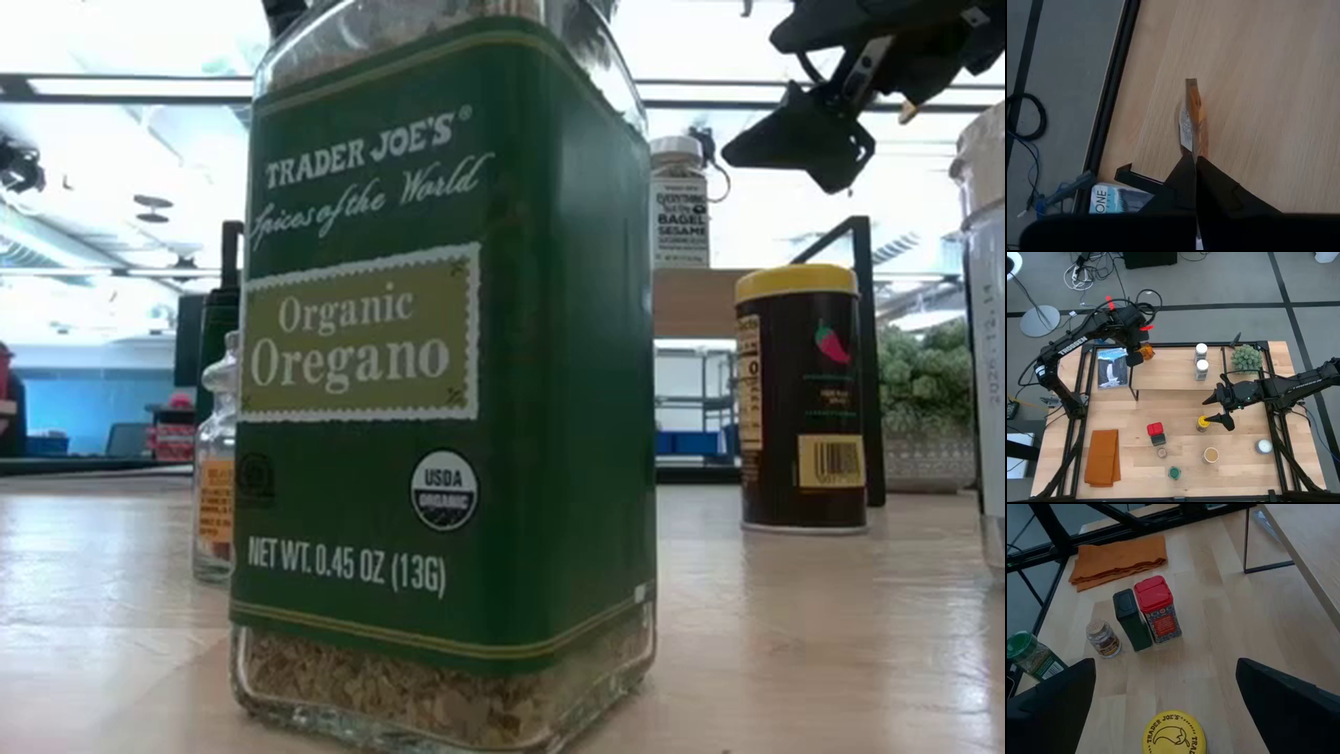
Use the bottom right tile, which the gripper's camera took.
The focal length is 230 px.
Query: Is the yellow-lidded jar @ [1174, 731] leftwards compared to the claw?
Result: Nope.
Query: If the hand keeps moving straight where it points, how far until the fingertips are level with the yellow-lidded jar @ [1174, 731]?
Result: The yellow-lidded jar @ [1174, 731] is 3.6 cm ahead.
